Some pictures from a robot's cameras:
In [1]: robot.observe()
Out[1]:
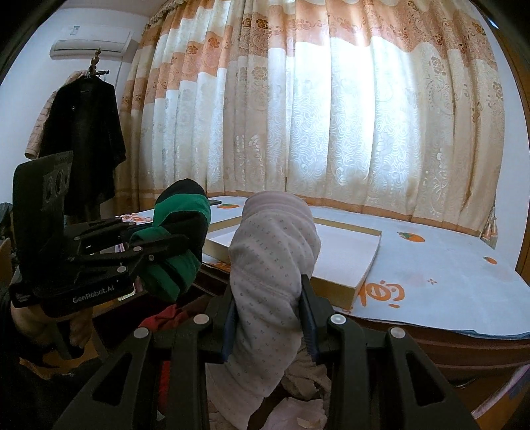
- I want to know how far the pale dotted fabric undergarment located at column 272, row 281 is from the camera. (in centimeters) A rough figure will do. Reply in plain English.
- The camera depth at the pale dotted fabric undergarment located at column 272, row 281 is 9 cm.
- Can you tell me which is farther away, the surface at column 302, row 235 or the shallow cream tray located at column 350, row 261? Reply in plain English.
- From the camera's viewpoint, the farther of the surface at column 302, row 235 and the shallow cream tray located at column 350, row 261 is the shallow cream tray located at column 350, row 261.
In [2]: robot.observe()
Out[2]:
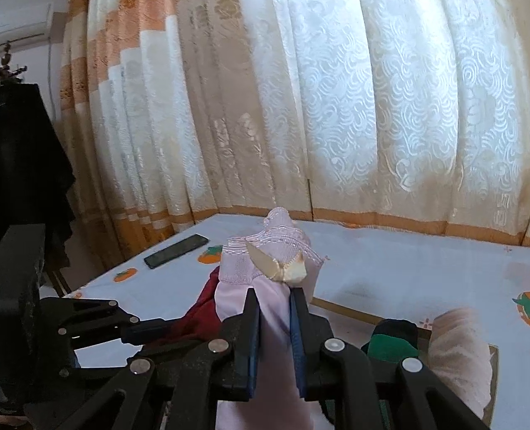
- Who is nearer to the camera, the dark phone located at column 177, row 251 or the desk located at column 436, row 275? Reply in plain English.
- Of the dark phone located at column 177, row 251 and the desk located at column 436, row 275, the lower depth value goes to the desk.
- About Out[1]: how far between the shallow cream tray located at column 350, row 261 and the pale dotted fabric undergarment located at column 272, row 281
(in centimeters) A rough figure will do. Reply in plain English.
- In the real scene, the shallow cream tray located at column 350, row 261 and the pale dotted fabric undergarment located at column 272, row 281 are separated by 26 cm, point to point.
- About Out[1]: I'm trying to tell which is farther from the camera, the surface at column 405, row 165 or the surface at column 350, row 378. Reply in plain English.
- From the camera's viewpoint, the farther of the surface at column 405, row 165 and the surface at column 350, row 378 is the surface at column 405, row 165.
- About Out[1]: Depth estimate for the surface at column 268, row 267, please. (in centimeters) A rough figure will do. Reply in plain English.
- Along the camera's viewing axis, the surface at column 268, row 267 is 10 cm out.
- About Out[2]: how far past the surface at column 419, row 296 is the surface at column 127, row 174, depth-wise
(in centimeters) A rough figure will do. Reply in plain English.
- The range offset of the surface at column 127, row 174 beyond the surface at column 419, row 296 is 69 cm.
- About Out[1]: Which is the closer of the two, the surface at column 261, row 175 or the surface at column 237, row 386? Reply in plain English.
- In the comparison between the surface at column 261, row 175 and the surface at column 237, row 386, the closer to the camera is the surface at column 237, row 386.
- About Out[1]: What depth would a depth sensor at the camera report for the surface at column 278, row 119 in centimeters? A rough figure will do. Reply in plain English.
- Seen from the camera, the surface at column 278, row 119 lies at a depth of 73 cm.
